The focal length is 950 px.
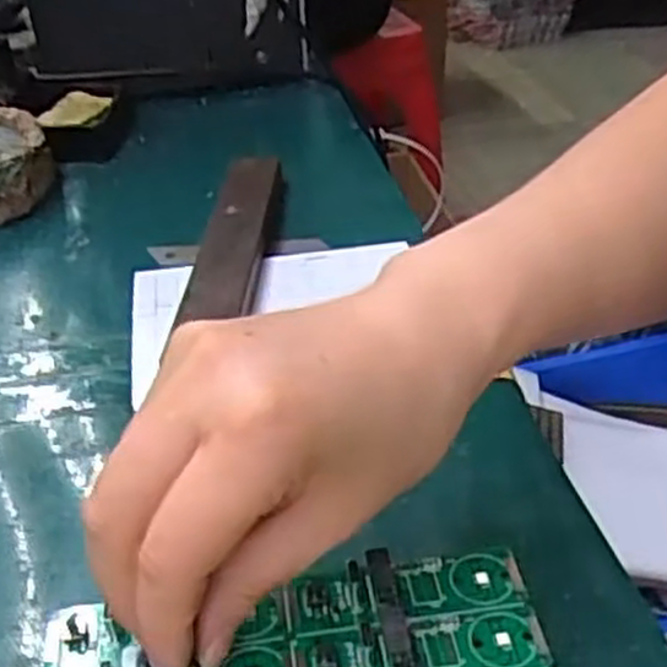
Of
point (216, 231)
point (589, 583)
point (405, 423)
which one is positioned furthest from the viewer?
point (216, 231)

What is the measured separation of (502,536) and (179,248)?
24.8cm

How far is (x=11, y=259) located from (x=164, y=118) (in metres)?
0.182

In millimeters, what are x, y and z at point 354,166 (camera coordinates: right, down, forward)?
(13, -106, 603)

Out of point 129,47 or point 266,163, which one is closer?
point 266,163

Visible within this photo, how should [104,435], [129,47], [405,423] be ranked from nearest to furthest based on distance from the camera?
[405,423], [104,435], [129,47]

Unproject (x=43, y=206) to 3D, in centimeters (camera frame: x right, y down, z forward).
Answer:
(-16.7, -7.3, 54.6)

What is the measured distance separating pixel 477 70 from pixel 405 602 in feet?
8.031

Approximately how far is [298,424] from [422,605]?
0.084m

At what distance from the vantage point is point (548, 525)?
1.168 ft

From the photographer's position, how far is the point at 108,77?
0.638 metres

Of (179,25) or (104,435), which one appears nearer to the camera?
(104,435)

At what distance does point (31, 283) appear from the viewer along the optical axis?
0.489 metres

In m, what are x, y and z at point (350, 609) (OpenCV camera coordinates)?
(0.005, 0.079, 0.273)

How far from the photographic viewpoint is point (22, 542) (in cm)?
35.1

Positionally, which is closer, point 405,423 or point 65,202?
point 405,423

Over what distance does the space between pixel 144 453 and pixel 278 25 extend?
499 mm

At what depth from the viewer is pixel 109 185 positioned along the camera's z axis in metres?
0.574

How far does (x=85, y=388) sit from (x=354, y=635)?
206mm

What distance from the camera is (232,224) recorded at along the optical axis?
495 millimetres

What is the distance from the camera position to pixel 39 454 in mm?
388

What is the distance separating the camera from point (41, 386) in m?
0.427

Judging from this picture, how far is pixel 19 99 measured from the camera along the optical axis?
60.1 centimetres
